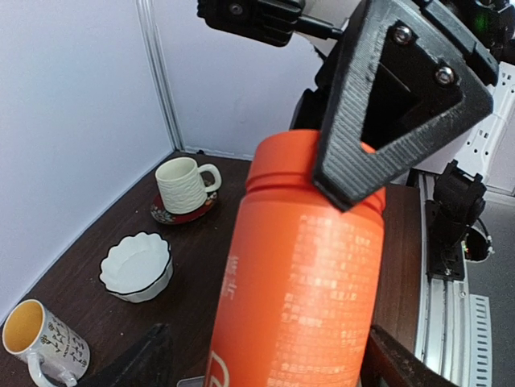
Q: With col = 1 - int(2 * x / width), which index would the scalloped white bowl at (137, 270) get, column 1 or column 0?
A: Column 1.
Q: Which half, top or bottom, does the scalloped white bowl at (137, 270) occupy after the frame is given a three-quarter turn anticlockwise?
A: Top.
